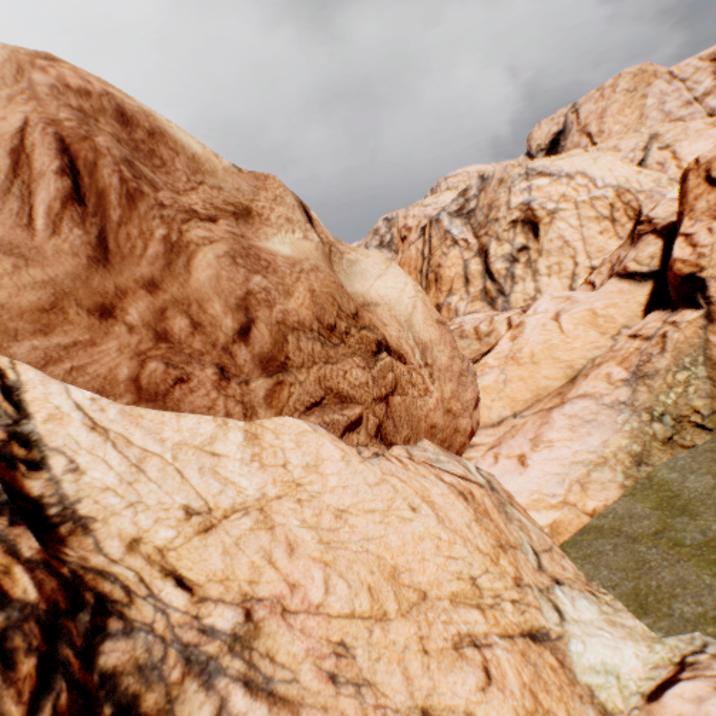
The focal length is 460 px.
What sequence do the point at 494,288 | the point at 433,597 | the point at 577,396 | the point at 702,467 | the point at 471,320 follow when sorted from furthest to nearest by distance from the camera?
the point at 494,288 > the point at 471,320 > the point at 577,396 > the point at 702,467 > the point at 433,597

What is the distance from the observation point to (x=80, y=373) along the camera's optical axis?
24.0 feet

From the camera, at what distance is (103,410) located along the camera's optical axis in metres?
7.27

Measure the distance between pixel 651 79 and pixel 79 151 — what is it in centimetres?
9136

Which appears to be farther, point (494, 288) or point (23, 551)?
point (494, 288)

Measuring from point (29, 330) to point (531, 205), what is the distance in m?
29.7

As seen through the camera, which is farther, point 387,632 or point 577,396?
point 577,396

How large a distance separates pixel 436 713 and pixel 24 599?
4477 mm

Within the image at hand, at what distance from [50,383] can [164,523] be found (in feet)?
9.35

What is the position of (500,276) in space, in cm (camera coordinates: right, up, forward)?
(964, 546, 3003)

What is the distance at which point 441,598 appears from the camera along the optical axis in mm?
6943

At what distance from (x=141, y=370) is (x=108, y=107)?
226 inches

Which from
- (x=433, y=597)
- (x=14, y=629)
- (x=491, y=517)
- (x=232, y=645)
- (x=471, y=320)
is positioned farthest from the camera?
(x=471, y=320)

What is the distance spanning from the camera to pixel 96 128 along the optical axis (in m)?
8.80

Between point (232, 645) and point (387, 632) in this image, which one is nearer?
point (232, 645)

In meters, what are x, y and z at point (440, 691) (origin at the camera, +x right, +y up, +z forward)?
(1.03, -4.09, 5.59)

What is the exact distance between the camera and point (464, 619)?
6718 mm

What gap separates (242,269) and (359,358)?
3466mm

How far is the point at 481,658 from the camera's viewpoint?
6.19 meters

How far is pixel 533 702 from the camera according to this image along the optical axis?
5938 mm

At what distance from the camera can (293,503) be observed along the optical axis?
7727 mm

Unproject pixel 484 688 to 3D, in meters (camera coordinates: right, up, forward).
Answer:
(1.63, -4.20, 5.77)

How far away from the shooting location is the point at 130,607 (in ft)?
15.8
